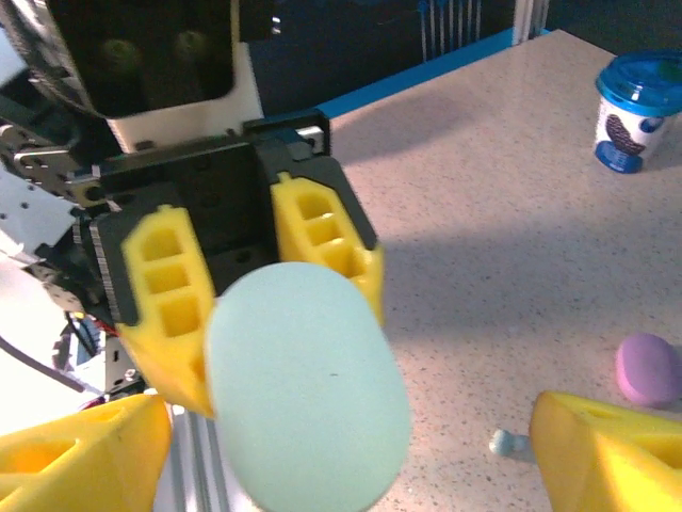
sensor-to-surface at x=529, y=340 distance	390 mm
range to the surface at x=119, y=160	137 mm
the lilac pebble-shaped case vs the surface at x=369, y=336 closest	The surface at x=369, y=336
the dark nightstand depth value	Can't see any dark nightstand
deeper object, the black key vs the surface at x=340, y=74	Black key not found
